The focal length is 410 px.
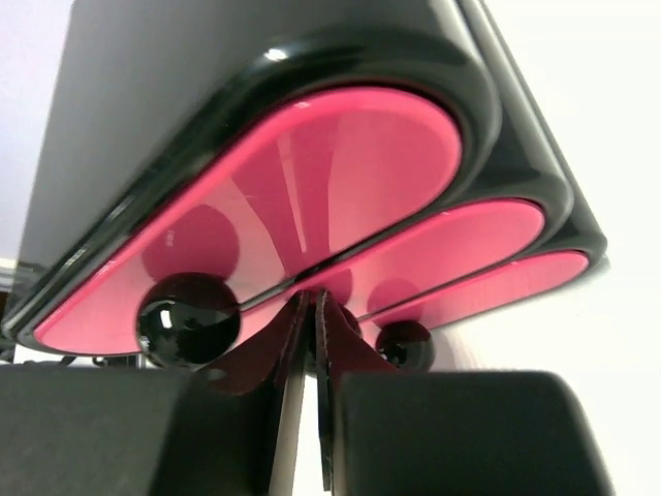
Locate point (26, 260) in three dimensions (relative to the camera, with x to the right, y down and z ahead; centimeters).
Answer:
(-10.7, 0.2, 14.1)

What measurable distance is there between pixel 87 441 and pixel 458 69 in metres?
0.07

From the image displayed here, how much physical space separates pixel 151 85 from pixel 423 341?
0.505 feet

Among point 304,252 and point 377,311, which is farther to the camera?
point 377,311

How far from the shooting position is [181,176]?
8.0 centimetres

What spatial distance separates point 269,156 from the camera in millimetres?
77

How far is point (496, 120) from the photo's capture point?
0.08 metres

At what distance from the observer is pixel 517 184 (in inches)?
4.10

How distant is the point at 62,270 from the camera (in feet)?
0.36

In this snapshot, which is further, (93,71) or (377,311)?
(377,311)

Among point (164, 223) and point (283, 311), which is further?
point (283, 311)

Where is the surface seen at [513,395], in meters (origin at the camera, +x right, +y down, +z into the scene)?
(0.015, 0.012, 0.033)

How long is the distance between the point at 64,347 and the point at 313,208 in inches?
5.21

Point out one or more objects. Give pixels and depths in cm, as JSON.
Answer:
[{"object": "black knobs", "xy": [188, 321], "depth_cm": 11.1}]

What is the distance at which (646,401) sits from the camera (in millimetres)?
160

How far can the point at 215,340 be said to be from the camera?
0.378 feet

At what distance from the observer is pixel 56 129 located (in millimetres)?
165
